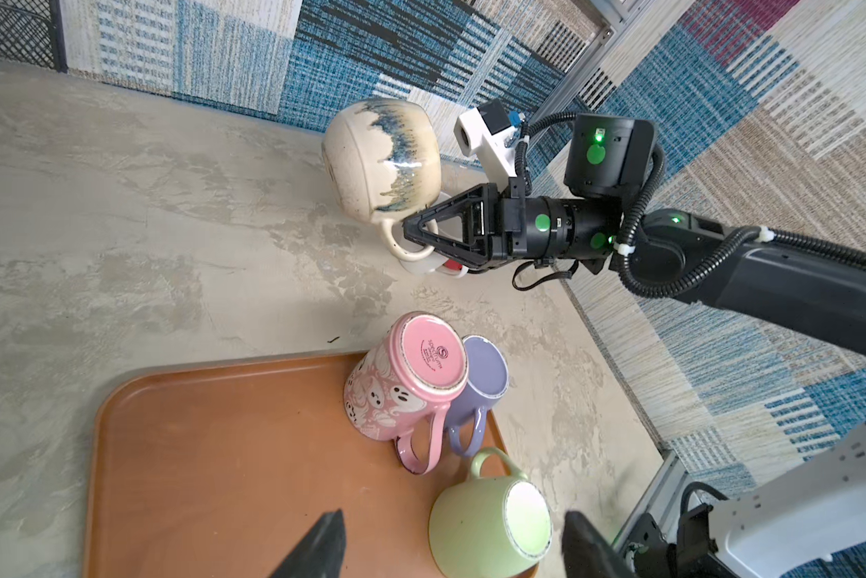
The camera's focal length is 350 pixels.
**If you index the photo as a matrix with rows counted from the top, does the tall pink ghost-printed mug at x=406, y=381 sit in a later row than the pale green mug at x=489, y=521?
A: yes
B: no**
B

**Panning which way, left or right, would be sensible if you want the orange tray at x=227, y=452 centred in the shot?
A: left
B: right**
A

